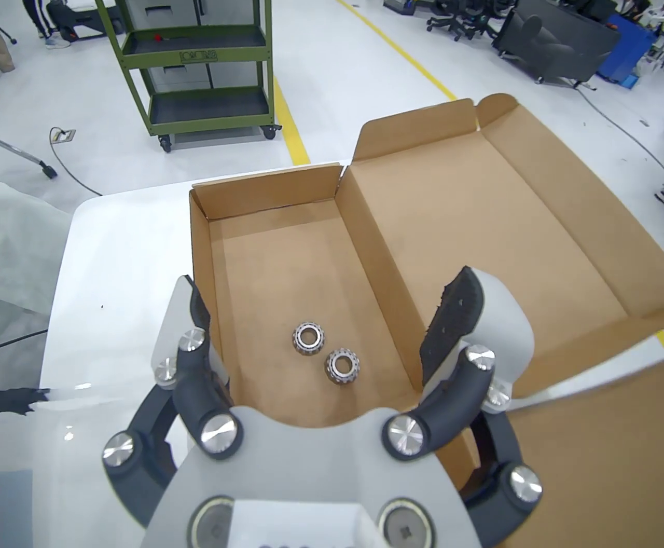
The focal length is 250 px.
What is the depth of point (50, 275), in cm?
43.1
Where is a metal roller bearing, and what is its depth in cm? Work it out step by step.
Position in the image: (307, 348)
Edge pixels: (308, 322), (308, 355)
Size in the image = 355 - 322 = 33 px
Actual size: about 3.7 cm
Depth = focal length * actual size / size in the image = 250 * 3.7 / 33 = 28.0 cm
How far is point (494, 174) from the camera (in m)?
0.317
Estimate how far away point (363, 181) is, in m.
0.331
